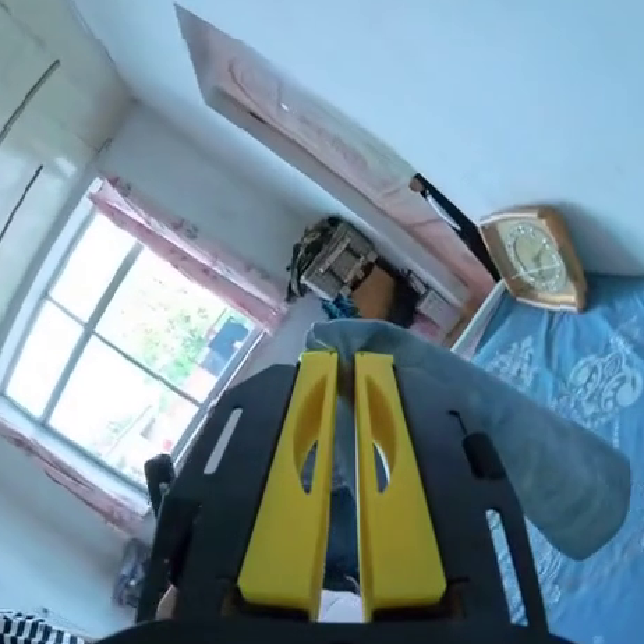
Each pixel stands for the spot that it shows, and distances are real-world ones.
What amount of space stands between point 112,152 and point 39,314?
172.4 cm

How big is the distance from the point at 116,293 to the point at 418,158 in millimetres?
3260

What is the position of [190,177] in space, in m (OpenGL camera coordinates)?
(-1.185, 1.312, -3.312)

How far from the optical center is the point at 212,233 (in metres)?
3.40

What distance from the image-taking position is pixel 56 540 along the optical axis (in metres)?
3.38

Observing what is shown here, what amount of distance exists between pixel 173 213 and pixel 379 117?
260.0 centimetres

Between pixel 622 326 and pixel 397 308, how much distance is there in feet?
6.94

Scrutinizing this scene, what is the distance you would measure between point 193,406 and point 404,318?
230.5 centimetres

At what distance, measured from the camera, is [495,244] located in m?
1.30

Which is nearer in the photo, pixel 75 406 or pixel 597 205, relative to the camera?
pixel 597 205

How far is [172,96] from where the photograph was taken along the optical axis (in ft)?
8.41

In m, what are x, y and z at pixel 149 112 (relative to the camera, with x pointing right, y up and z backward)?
(-1.600, 1.975, -3.189)

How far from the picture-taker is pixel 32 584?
3.24 metres

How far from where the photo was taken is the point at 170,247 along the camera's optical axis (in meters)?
3.43

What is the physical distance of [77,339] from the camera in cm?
345.7

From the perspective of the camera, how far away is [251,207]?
3.40m

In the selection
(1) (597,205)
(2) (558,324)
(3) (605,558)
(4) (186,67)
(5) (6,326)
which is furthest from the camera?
(5) (6,326)

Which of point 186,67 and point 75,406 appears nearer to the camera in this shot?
point 186,67

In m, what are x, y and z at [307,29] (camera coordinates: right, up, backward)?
(-0.053, 0.898, -1.021)

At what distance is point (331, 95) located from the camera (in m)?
1.32

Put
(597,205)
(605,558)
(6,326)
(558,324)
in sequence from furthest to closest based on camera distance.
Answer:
1. (6,326)
2. (558,324)
3. (597,205)
4. (605,558)

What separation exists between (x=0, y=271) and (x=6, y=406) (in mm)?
1500

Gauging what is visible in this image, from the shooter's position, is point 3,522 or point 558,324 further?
point 3,522
